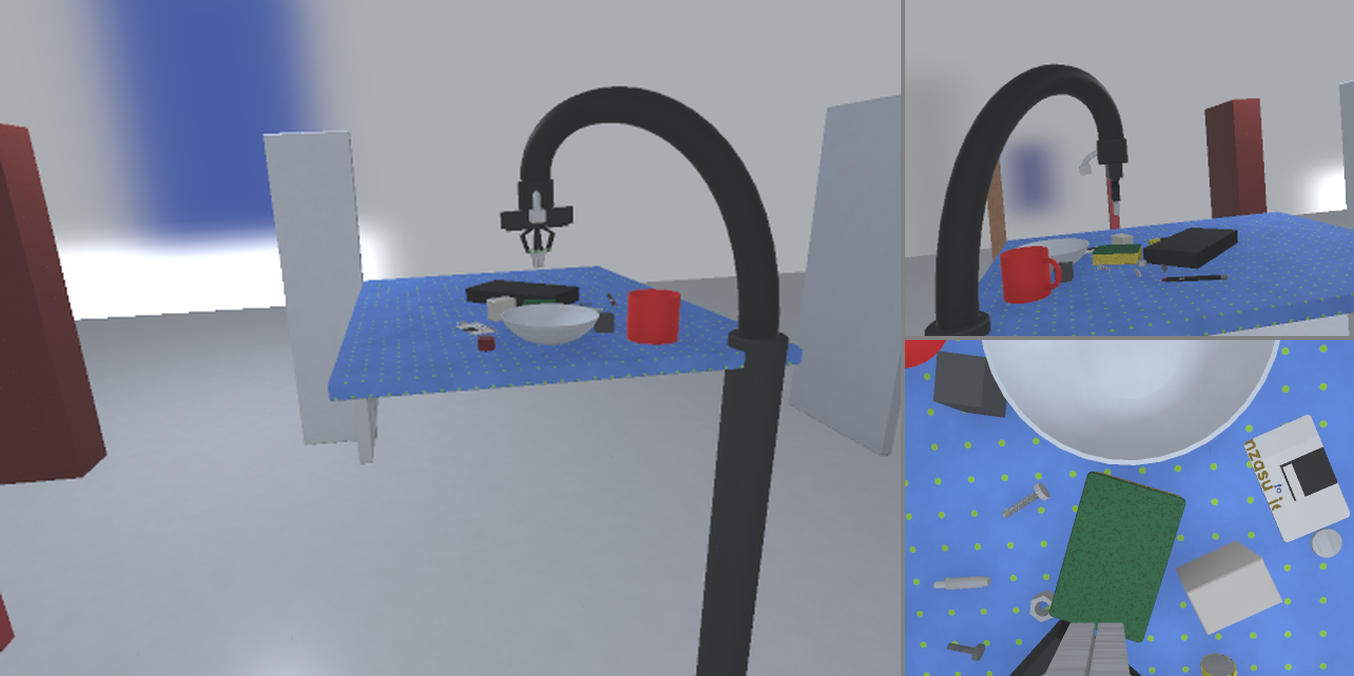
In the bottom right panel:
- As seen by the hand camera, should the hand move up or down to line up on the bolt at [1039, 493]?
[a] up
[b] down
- [a]
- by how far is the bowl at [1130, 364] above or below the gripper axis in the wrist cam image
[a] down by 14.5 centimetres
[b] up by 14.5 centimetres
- [b]
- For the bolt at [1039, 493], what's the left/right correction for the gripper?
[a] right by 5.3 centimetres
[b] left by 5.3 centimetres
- [b]
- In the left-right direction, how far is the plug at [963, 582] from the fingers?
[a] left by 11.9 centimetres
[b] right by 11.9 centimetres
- [a]
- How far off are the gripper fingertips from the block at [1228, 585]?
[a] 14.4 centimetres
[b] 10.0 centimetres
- [b]
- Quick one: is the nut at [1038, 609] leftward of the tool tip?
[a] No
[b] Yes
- [b]
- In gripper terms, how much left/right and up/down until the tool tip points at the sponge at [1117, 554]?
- right by 0.6 centimetres and up by 0.8 centimetres
